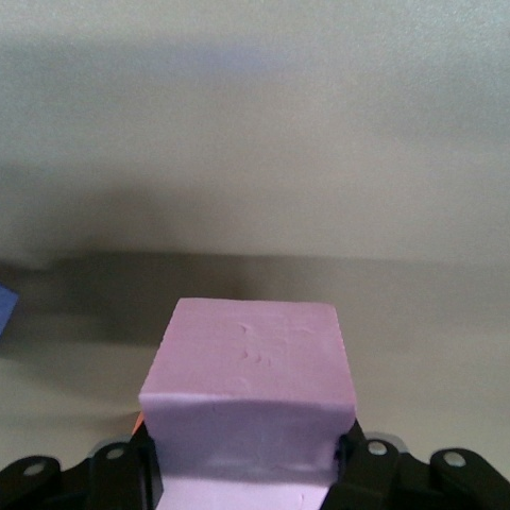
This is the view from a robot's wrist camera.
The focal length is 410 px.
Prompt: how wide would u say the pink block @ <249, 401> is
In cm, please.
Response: 6.1 centimetres

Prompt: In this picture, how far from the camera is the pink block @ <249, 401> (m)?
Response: 0.114 metres

